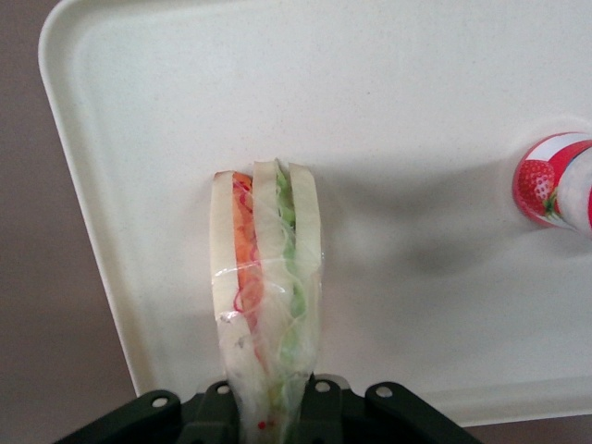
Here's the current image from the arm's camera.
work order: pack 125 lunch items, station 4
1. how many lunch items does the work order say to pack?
125 lunch items
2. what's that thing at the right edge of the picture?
it's a rounded red and white item, maybe a container, with a strawberry printed on it.
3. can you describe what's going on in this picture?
a black gripper is at the bottom of the view, around the lower end of a sandwich in clear wrapping. the sandwich is over a pale tray on a brownish surface. a red and white item with a strawberry picture on it is partly cut off at the right.
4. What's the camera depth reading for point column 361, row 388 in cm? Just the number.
22.9
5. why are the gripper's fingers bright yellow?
they aren't yellow, the gripper's fingers are black.
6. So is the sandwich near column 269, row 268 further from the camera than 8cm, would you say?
Yes.
